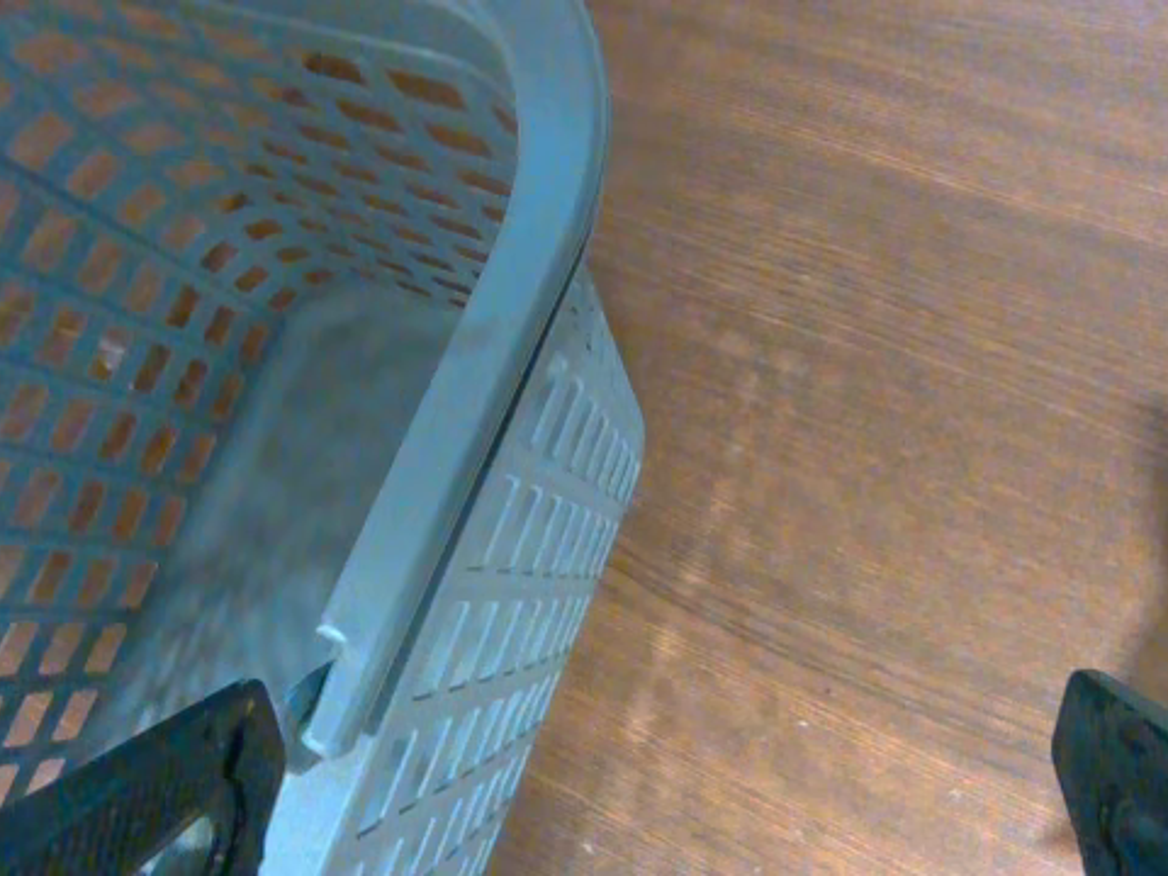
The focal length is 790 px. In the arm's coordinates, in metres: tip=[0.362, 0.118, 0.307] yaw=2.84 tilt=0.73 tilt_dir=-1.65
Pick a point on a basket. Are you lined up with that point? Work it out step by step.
Basket: at (268, 427)
Going straight down, the gripper lands at: (792, 660)
Offset right in the picture ≈ -0.285 m
Offset up in the picture ≈ 0.122 m
Picture right, in the arm's axes = (cos(yaw), sin(yaw)) = (cos(2.84), sin(2.84)) = (-0.955, 0.297)
Picture up, in the arm's axes = (-sin(yaw), cos(yaw)) = (-0.297, -0.955)
Move = offset right * picture right + offset up * picture up = -0.285 * (-0.955, 0.297) + 0.122 * (-0.297, -0.955) = (0.236, -0.201) m
Goal = tip + move = (0.362, 0.118) + (0.236, -0.201) = (0.598, -0.083) m
Distance to move = sqrt(0.236^2 + (-0.201)^2) = 0.310 m
Lined up (within 0.02 m)? 0.310 >= 0.02, so no
